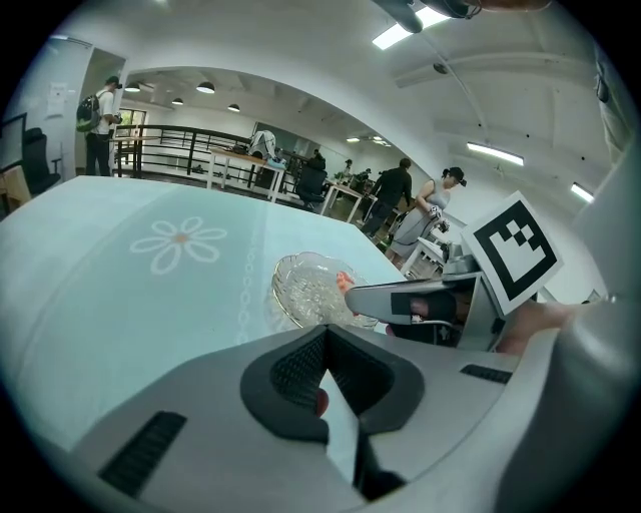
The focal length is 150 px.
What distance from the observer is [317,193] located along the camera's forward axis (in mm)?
2613

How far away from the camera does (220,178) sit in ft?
7.622

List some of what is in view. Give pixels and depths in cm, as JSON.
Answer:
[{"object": "shrimp", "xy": [345, 281], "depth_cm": 17.7}, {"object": "plate", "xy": [299, 294], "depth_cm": 20.8}]

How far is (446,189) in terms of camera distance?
1.410 metres

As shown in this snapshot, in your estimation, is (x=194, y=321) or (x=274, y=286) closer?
(x=194, y=321)

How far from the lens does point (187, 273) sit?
0.158 m

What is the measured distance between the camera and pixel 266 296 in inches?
7.38

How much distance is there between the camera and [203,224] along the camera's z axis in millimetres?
246

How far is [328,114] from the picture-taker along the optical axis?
4.466 m

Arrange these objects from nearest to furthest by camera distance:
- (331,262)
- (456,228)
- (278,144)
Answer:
(331,262), (456,228), (278,144)

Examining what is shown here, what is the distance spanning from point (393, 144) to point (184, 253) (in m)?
4.021

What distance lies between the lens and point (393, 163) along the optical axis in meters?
4.185

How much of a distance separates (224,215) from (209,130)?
129.31 inches

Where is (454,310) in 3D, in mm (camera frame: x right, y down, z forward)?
(106, 44, 95)

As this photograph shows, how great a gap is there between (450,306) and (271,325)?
17.4 cm

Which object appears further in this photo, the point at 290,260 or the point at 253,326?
the point at 290,260

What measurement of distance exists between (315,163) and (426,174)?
3.224 meters

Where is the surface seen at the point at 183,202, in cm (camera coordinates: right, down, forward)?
(-32.5, -12.3, 27.3)
